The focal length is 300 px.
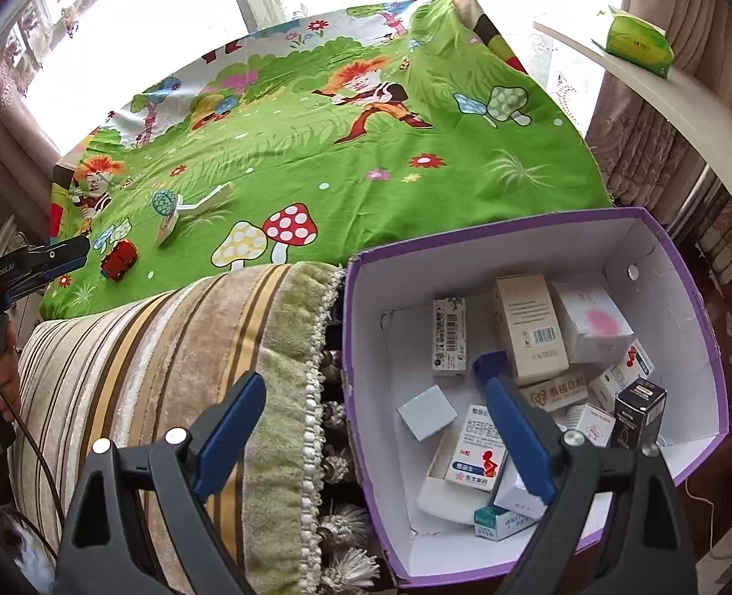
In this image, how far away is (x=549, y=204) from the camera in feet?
0.73

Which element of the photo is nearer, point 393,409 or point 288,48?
point 393,409

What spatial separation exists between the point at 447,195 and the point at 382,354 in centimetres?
15.8

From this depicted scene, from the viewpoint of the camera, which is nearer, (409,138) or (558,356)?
(558,356)

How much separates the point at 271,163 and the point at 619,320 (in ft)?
1.35

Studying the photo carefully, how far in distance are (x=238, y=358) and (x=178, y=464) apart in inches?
3.46

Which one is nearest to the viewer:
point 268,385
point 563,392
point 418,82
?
point 268,385

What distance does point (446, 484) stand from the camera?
211mm

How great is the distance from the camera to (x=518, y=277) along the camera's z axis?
256mm

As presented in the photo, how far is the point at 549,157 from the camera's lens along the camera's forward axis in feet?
0.79

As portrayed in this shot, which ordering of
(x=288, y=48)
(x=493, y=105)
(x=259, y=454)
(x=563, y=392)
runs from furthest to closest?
1. (x=288, y=48)
2. (x=493, y=105)
3. (x=563, y=392)
4. (x=259, y=454)

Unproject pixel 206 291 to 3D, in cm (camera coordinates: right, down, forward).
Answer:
(-10.4, -0.3, 17.7)

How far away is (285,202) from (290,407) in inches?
8.45

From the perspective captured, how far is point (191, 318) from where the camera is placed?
156 millimetres

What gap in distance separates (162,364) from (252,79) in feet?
2.00

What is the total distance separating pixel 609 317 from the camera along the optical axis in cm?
20.9

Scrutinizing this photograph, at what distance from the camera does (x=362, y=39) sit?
427 millimetres

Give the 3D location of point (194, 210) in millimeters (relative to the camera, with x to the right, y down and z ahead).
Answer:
(-208, -102, 310)

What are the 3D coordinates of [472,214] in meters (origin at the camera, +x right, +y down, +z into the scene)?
(0.087, -0.068, 0.230)

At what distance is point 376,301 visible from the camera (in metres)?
0.28

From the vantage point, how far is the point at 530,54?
0.45 m

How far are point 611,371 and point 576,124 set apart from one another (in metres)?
0.88

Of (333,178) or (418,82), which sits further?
(418,82)
